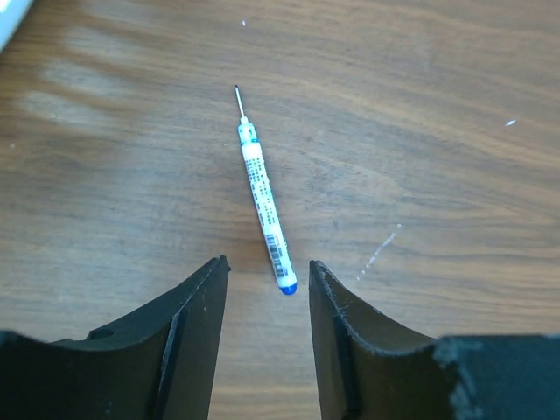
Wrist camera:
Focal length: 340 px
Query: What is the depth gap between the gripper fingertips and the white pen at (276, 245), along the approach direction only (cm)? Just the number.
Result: 4.0
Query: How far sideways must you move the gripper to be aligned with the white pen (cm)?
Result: 0.3 to the right
